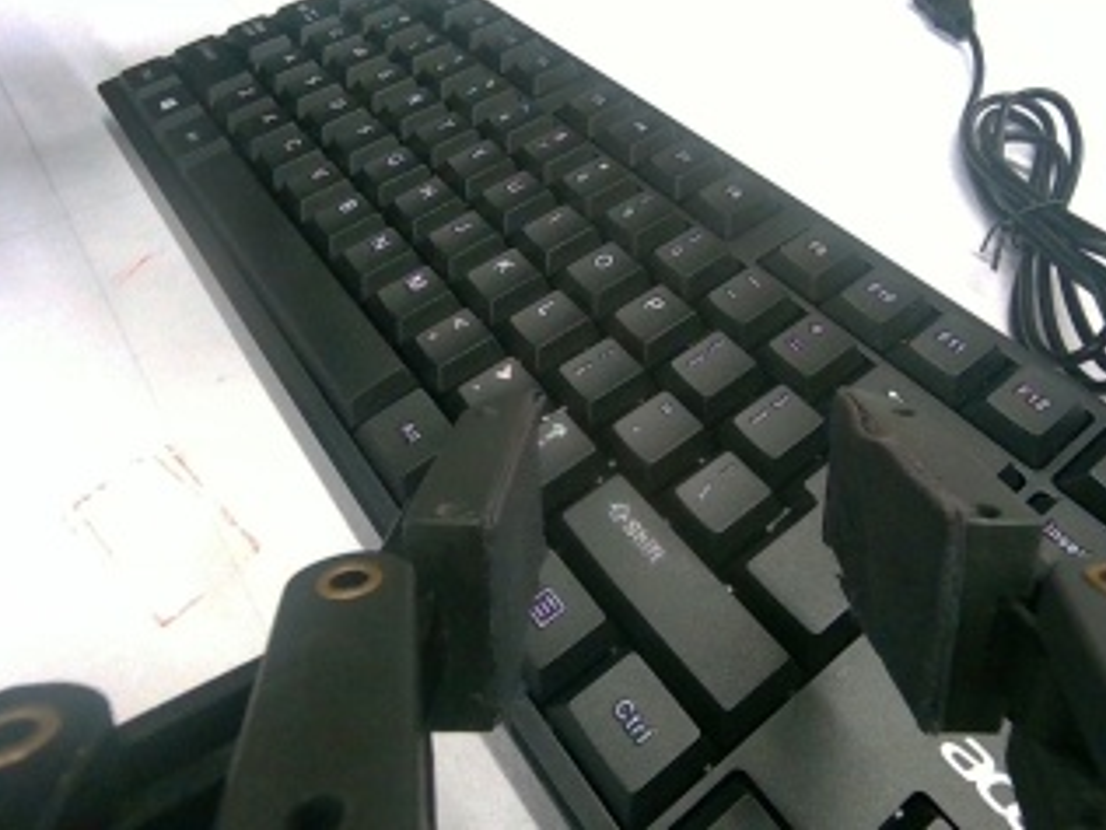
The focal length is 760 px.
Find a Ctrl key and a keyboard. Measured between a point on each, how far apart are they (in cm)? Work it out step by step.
Ctrl key: at (631, 737), depth ≈ 11.7 cm
Keyboard: at (474, 232), depth ≈ 18.8 cm
Gap across the image ≈ 10.1 cm
Depth gap = 18.8 - 11.7 = 7.1 cm
Total distance = √(gap across the image² + depth gap²) = √(10.1² + 7.1²) = 12.3 cm
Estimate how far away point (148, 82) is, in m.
0.247
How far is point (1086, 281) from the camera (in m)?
0.176
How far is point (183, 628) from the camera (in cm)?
15.2
